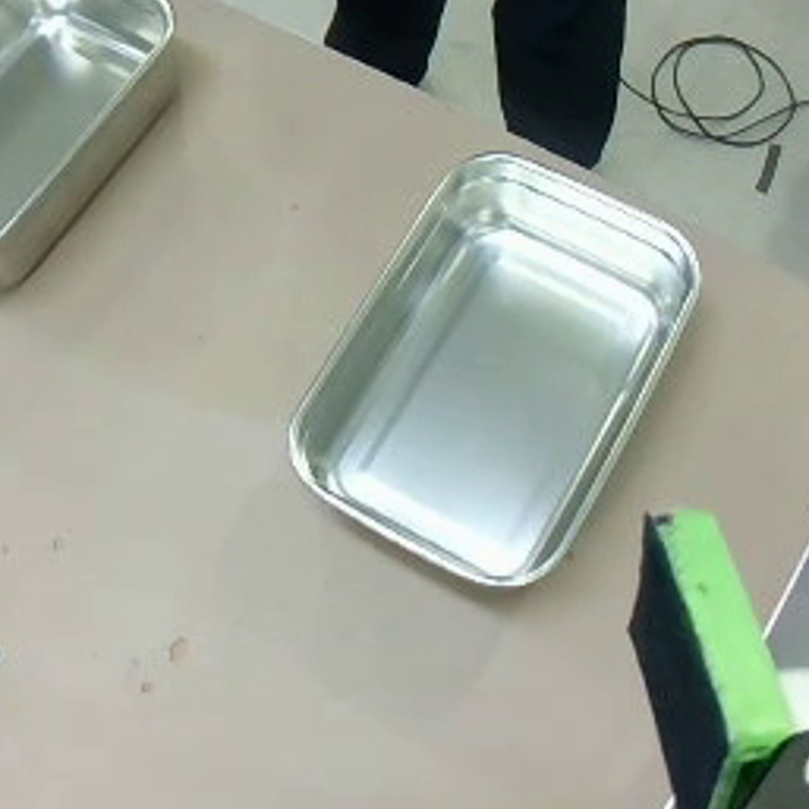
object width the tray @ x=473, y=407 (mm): 132
